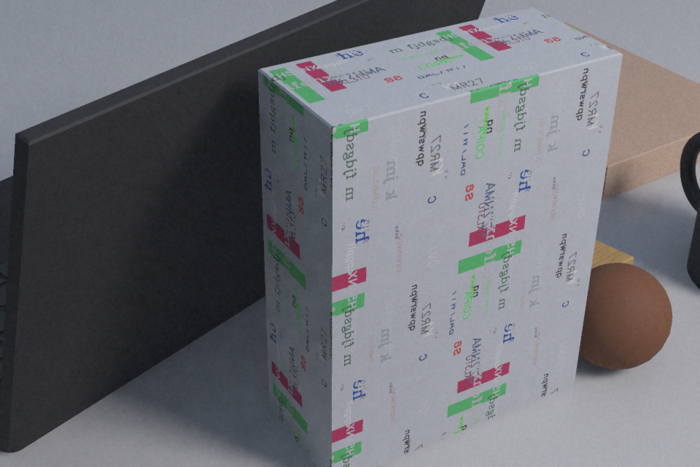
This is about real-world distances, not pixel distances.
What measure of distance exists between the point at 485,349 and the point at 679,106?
1.183 ft

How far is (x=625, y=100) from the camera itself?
84.5 cm

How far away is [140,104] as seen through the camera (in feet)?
1.516

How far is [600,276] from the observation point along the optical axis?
0.603 metres

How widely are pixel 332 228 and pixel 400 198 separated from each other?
3.3 cm

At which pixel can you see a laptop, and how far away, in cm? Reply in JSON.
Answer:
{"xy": [150, 215], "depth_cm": 52.1}

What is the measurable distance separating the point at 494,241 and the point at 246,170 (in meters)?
0.127

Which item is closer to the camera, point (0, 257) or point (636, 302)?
point (636, 302)

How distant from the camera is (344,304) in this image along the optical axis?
0.494 meters

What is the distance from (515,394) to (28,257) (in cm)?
25.6

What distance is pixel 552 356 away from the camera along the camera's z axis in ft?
1.934

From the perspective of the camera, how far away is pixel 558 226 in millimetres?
544

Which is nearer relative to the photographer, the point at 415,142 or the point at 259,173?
the point at 415,142

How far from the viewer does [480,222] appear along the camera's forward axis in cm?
51.4

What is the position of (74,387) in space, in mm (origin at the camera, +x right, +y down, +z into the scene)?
(-135, 76, 567)

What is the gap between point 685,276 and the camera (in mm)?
699

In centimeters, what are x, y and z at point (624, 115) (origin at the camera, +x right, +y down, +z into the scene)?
(19.6, -8.4, 82.3)

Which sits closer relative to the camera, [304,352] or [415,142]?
[415,142]
